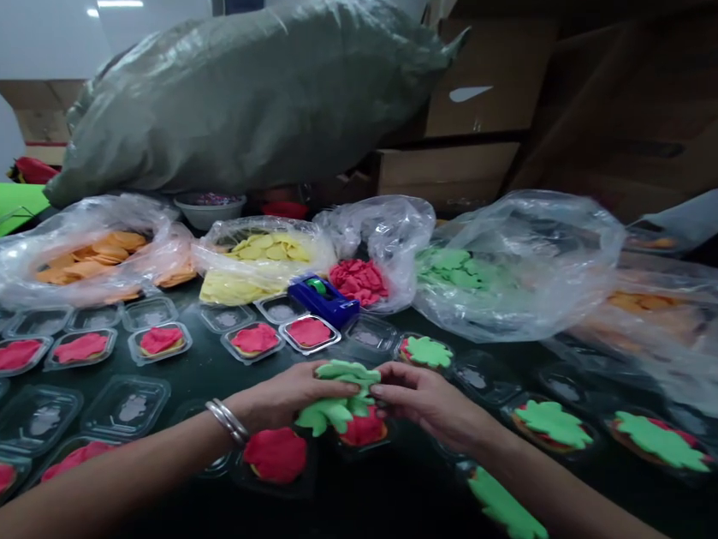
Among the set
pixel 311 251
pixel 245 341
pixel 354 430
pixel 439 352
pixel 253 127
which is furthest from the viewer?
pixel 253 127

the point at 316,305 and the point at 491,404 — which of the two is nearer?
the point at 491,404

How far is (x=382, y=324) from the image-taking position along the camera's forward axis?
517 mm

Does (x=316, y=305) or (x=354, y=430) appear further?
(x=316, y=305)

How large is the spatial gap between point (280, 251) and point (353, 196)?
3.307 feet

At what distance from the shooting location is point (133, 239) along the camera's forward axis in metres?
0.625

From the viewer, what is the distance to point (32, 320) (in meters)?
0.358

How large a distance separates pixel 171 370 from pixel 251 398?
221mm

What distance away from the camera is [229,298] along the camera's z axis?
0.503 meters

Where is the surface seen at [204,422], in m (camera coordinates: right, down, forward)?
(-0.135, 0.182, 0.207)

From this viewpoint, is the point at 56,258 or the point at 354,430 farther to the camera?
the point at 56,258

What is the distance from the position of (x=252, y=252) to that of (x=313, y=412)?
1.706 ft

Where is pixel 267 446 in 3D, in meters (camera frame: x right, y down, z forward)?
(-0.101, 0.267, 0.278)

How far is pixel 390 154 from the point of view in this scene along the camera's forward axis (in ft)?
4.048

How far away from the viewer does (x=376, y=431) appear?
323mm

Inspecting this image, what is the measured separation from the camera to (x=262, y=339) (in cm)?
41.7

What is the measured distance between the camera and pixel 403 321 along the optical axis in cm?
73.1

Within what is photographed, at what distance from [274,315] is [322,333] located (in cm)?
10.9

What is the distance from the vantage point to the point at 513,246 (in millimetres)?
590

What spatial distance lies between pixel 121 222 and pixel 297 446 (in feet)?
2.536

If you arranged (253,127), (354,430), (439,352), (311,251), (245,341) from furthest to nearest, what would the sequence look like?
(253,127)
(311,251)
(439,352)
(245,341)
(354,430)

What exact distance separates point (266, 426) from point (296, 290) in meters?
0.332

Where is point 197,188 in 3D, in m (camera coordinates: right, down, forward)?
(-0.525, -0.358, 0.814)
